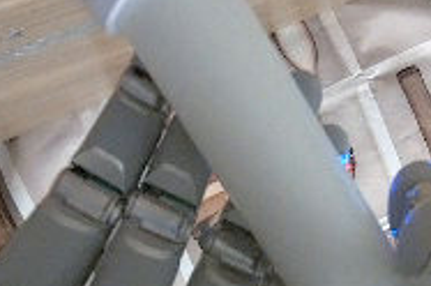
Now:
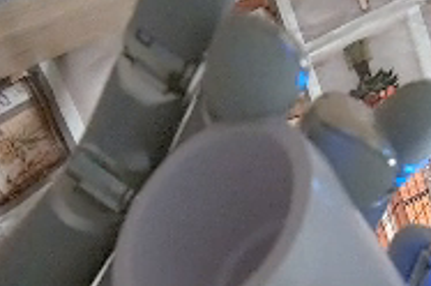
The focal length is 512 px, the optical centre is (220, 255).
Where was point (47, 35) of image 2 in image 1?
out of view
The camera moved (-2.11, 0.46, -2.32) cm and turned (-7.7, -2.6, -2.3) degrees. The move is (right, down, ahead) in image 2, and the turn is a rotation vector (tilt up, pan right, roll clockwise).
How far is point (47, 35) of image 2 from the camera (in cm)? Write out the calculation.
Same point in image 1: out of view, so can't triangulate
Depth by eye ≈ 51.3 cm
